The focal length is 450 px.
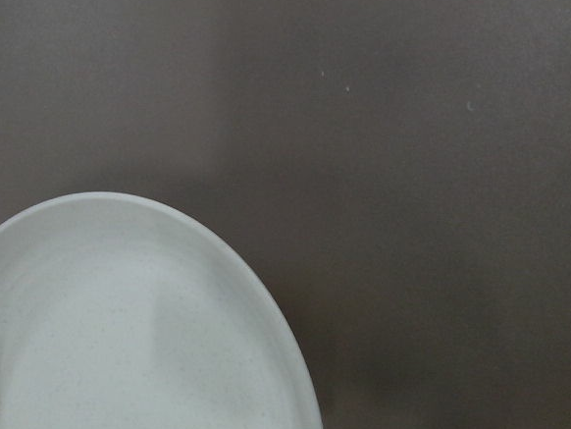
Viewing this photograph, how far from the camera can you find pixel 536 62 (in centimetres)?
17.8

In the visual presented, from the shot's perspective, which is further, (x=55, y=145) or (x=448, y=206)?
(x=55, y=145)

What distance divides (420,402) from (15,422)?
7.31 inches

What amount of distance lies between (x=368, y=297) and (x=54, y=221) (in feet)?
0.445

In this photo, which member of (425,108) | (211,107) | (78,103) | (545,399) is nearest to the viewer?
(545,399)

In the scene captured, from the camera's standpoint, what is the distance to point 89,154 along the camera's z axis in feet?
0.777

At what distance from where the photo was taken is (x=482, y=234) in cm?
17.5

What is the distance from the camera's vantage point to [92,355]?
7.98 inches

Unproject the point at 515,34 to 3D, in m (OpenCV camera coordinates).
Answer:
(0.091, -0.071, 0.182)

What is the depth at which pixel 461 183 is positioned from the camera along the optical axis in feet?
0.591

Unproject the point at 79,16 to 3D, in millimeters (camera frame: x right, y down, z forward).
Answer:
(-114, -110, 252)

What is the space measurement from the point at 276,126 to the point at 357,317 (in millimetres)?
92

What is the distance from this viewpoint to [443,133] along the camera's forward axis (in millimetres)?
185

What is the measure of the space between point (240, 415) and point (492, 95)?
0.162 meters

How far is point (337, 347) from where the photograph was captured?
0.609 ft

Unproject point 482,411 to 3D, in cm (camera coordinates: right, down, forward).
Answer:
(7.2, 7.3, 16.6)

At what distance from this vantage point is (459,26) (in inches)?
7.43

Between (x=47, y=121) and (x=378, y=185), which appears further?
(x=47, y=121)

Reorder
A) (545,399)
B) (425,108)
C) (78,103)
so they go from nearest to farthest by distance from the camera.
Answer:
(545,399) → (425,108) → (78,103)

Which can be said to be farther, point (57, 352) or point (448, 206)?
point (57, 352)

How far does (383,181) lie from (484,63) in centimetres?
6.1

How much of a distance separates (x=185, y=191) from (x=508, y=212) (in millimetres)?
140

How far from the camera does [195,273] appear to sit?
18.7cm
